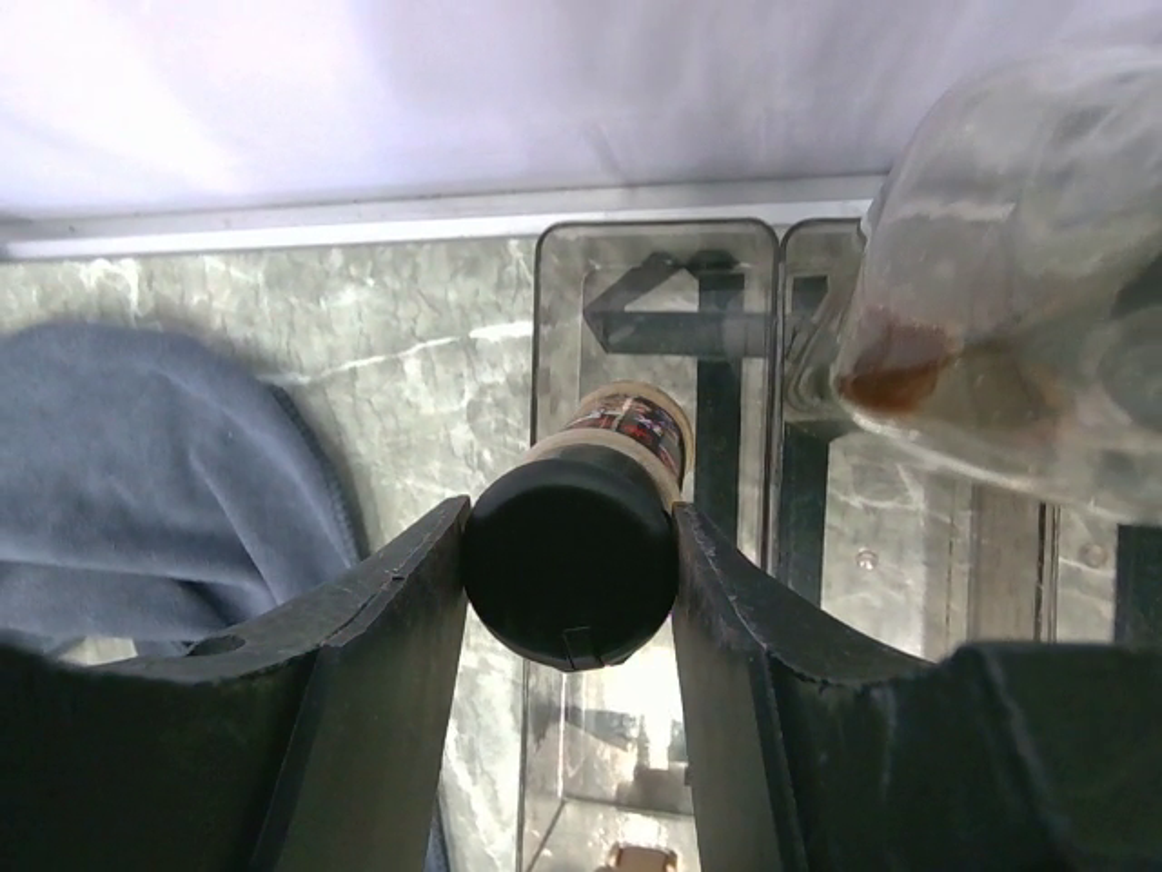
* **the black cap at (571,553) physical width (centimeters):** 3.9
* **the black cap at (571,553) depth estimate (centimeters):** 12.6
